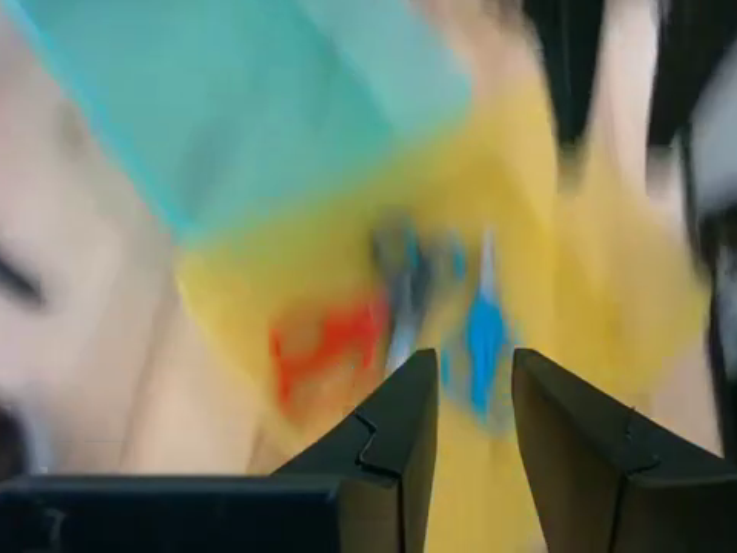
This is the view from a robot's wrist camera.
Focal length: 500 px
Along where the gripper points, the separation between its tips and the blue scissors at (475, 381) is 175 mm.
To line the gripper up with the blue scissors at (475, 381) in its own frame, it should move 16 mm right and 110 mm down.
